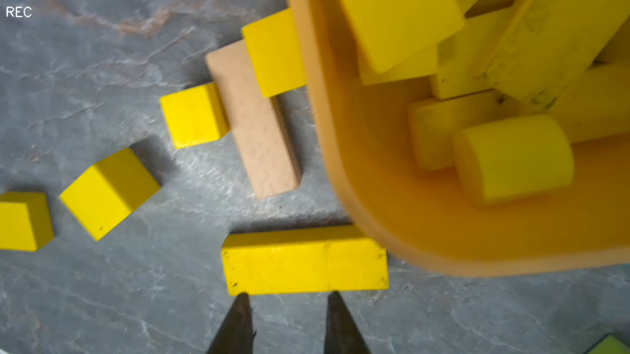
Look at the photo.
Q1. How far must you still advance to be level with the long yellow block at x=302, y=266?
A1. 6.3 centimetres

